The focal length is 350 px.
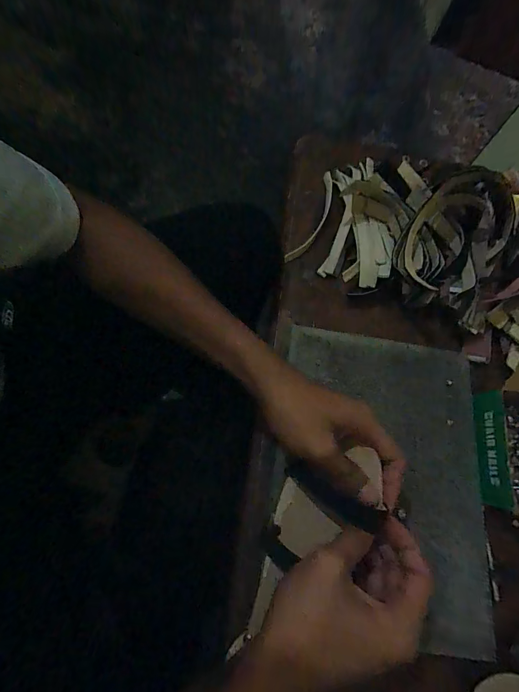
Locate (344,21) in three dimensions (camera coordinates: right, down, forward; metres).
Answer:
(0.073, -0.280, 0.300)

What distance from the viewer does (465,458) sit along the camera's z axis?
0.37 m

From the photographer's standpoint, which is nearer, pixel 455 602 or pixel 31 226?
pixel 31 226

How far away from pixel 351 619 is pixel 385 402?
22.3 centimetres

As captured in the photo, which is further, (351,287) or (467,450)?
(351,287)

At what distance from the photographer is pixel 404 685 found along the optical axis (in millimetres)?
313

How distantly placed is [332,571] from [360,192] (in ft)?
1.27

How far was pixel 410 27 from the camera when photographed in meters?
0.32

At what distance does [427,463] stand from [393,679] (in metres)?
0.19

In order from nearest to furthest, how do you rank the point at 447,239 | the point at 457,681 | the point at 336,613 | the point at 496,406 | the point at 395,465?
1. the point at 336,613
2. the point at 395,465
3. the point at 457,681
4. the point at 496,406
5. the point at 447,239

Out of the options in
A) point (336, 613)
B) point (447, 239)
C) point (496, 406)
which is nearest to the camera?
point (336, 613)

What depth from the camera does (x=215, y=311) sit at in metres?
0.30

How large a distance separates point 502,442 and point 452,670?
0.21 m

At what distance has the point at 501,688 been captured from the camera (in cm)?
29.3

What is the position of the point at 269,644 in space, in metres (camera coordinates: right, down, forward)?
(0.006, 0.169, 0.197)

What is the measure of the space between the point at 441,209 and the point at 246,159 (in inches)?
11.16

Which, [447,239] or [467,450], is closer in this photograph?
[467,450]

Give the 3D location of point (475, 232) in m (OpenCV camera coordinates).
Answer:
(0.266, -0.139, 0.428)

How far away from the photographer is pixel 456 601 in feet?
1.08

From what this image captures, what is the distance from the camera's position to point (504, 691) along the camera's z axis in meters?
0.29

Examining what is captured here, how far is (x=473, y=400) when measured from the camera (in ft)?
1.27

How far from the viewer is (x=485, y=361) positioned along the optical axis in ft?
1.35

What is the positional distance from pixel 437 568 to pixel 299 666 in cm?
21.1
